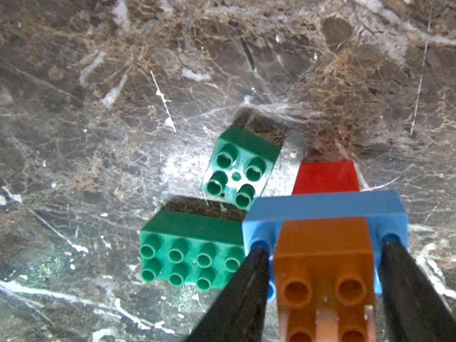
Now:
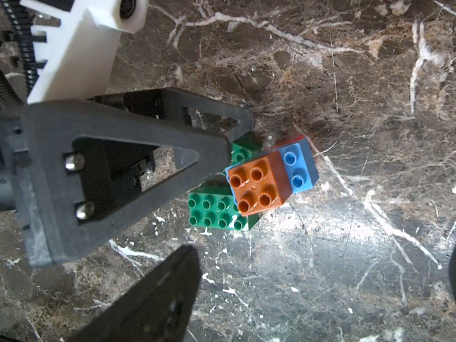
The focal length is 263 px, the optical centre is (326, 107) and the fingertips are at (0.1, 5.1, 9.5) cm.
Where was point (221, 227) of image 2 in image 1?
[197, 285]
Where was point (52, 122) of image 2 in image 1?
out of view
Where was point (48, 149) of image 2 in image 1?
out of view
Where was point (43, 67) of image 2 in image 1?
out of view
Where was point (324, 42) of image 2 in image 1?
[418, 22]
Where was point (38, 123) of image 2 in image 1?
out of view
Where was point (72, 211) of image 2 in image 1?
out of view
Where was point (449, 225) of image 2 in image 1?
out of view
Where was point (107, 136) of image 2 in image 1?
out of view
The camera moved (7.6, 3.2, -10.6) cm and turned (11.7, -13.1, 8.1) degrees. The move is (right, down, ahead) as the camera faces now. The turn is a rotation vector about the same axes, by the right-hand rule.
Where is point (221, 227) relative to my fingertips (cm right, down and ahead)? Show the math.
In image 1: (197, 285)
Lens distortion: small
Corrected for the turn = (197, 285) rotated by (-11.7, 13.1, -8.1) degrees = (281, 373)
Shift in y = 373 - 227 = 146 px
Pixels from centre = 373 - 107 = 266 px
Depth = (focal length * move down - pixels from centre * move ahead) / shift = (263 * 3.2 - 266 * (-10.6)) / 146 = (841.6 - (-2819.6)) / 146 = 3661.2 / 146 = 25.1 cm
Right of the camera: about -10.1 cm
Down from the camera: about 10.6 cm
Offset = (right, down, depth) - fingertips = (-10.1, 10.6, 25.1) - (0.1, 5.1, 9.5) = (-10.2, 5.5, 15.6) cm
Between the fingers? no
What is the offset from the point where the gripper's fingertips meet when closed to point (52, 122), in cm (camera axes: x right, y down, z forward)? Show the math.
In image 1: out of view, so can't triangulate
Estimated depth: about 11.1 cm
Right of the camera = (x - centre x) * depth / focal length = (52 - 326) * 11.1 / 263 = -11.6 cm
Down from the camera = (y - centre y) * depth / focal length = (122 - 107) * 11.1 / 263 = 0.6 cm
Offset = (right, down, depth) - fingertips = (-11.6, 0.6, 11.1) - (0.1, 5.1, 9.5) = (-11.7, -4.5, 1.6) cm
Between the fingers? no
